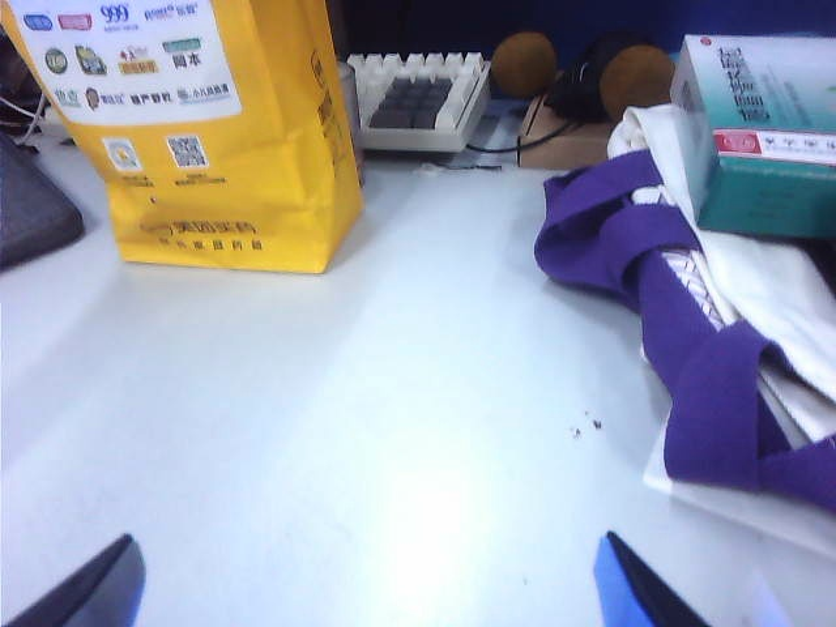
Find: distance between gripper tips and the bag at [201, 105]. Give it in metres.
0.289 metres

